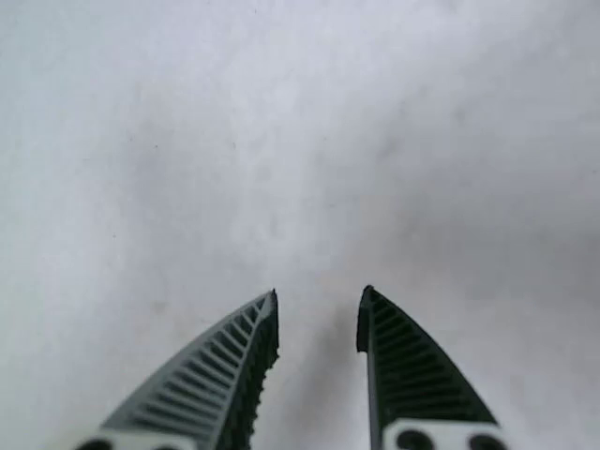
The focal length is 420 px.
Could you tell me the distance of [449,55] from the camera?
15.0 cm

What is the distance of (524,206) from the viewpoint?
13.2 cm

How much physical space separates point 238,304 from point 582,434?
11.0 centimetres

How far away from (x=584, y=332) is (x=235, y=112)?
14.0 cm

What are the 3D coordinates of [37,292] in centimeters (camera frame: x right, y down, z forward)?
(-11.0, 2.8, 17.9)

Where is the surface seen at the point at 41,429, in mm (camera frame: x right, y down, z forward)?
(-100, 80, 165)

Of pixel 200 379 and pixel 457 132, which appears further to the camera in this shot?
pixel 457 132

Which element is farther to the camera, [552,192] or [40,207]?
[40,207]

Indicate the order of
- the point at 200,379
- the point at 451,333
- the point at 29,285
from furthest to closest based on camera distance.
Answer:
the point at 29,285, the point at 451,333, the point at 200,379

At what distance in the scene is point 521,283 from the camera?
0.419ft

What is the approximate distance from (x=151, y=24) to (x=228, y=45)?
0.139ft

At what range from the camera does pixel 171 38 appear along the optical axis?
0.616ft

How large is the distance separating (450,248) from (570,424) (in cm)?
5.7

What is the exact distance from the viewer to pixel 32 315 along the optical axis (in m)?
0.177

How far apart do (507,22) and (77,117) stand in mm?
180

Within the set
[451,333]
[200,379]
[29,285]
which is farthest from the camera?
[29,285]

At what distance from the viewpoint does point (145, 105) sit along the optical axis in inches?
7.26

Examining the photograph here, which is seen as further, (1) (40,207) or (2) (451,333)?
(1) (40,207)

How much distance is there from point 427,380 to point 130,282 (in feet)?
0.401

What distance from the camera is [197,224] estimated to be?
0.540 ft

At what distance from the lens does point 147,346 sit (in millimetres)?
160

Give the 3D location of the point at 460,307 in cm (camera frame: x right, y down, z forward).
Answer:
(5.0, 2.6, 13.1)

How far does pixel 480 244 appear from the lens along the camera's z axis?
0.134 meters
